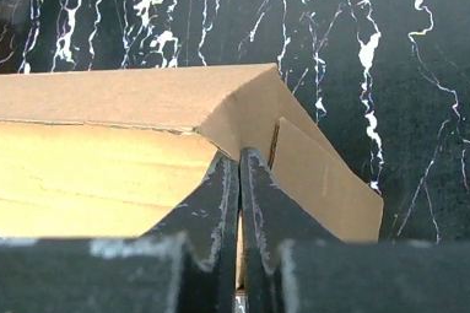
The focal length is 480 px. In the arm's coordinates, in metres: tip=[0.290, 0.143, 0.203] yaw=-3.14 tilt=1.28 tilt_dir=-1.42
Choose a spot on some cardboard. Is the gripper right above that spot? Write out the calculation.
Cardboard: pixel (95, 152)
Where the gripper would land: (239, 158)
Gap right in the picture ~ -0.078 m
Gap up in the picture ~ 0.015 m
Picture right, in the arm's axes = (cos(yaw), sin(yaw)) = (cos(-3.14), sin(-3.14)) = (-1.000, -0.002)
Picture up, in the arm's axes = (-sin(yaw), cos(yaw)) = (0.002, -1.000)
Move = gap right * picture right + gap up * picture up = -0.078 * (-1.000, -0.002) + 0.015 * (0.002, -1.000) = (0.078, -0.015) m
New position = tip + move = (0.290, 0.143) + (0.078, -0.015) = (0.368, 0.128) m
Distance to move = sqrt(0.078**2 + (-0.015)**2) = 0.079 m
Lined up (within 0.02 m)? 0.079 >= 0.02, so no
